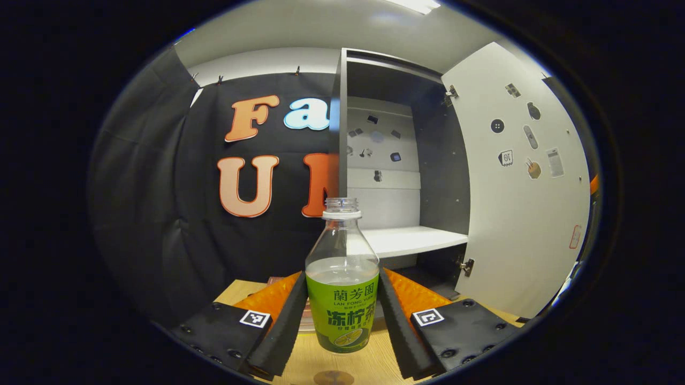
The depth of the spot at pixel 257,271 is 71cm.
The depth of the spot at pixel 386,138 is 63cm.
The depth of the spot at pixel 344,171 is 31cm.
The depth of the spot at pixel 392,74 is 41cm.
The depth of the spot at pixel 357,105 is 63cm.
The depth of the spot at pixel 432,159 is 54cm.
